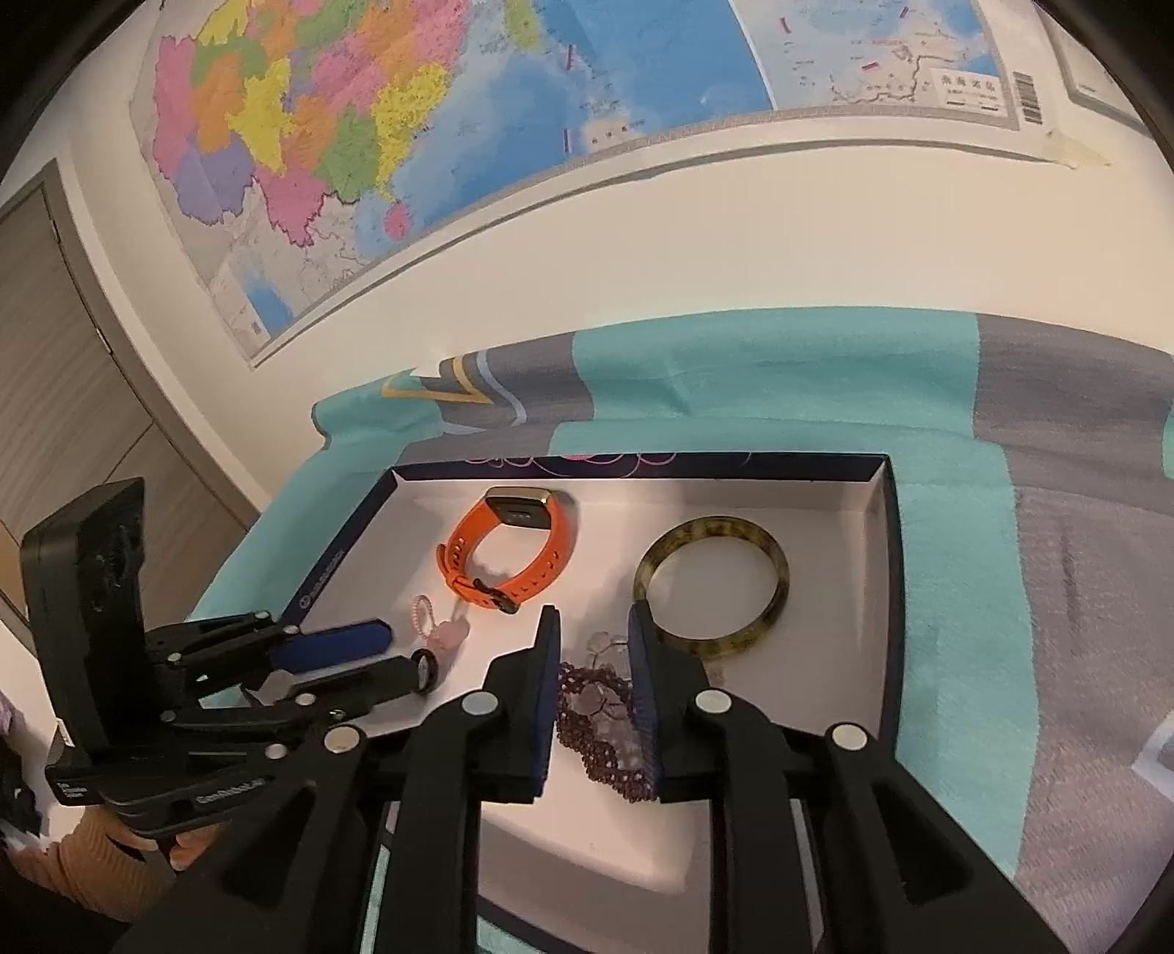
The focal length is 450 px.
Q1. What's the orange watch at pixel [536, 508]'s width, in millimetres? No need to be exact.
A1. Around 65 mm

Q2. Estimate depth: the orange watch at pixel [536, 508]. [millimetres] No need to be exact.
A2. Around 220 mm

